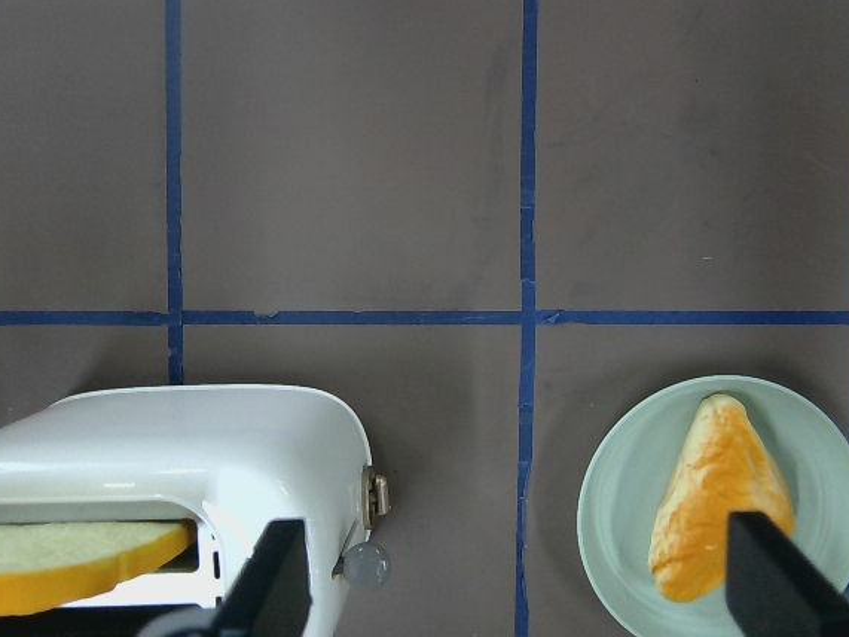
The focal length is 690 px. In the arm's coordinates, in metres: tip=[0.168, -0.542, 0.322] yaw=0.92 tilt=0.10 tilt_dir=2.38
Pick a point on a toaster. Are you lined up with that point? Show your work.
Toaster: at (161, 474)
Going straight down, the gripper lands at: (475, 365)
Error right in the picture ≈ -0.152 m
Error up in the picture ≈ -0.028 m
Picture right, in the arm's axes = (cos(yaw), sin(yaw)) = (cos(0.92), sin(0.92)) = (0.606, 0.796)
Picture up, in the arm's axes = (-sin(yaw), cos(yaw)) = (-0.796, 0.606)
Move = error right · picture right + error up · picture up = -0.152 · (0.606, 0.796) + (-0.028) · (-0.796, 0.606) = (-0.070, -0.138) m
Goal = tip + move = (0.168, -0.542) + (-0.070, -0.138) = (0.098, -0.680) m
Length of the move = √((-0.070)² + (-0.138)²) = 0.155 m
Lined up (within 0.02 m)? 0.155 ≥ 0.02, so no
